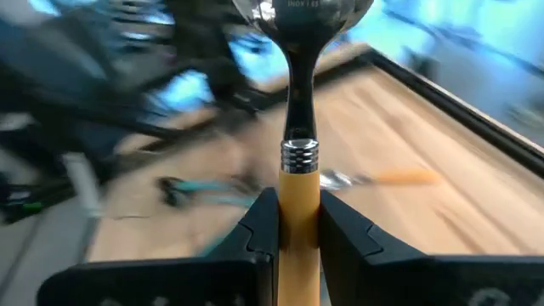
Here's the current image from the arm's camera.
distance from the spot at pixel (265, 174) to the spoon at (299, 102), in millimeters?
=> About 439 millimeters
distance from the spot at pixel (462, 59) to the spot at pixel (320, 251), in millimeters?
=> About 2405 millimeters
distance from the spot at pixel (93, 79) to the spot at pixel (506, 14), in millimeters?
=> About 3129 millimeters
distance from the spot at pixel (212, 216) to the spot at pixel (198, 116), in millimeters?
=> About 358 millimeters
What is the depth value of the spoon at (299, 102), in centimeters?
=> About 8.9 centimeters
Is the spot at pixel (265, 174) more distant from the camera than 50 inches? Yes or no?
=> No
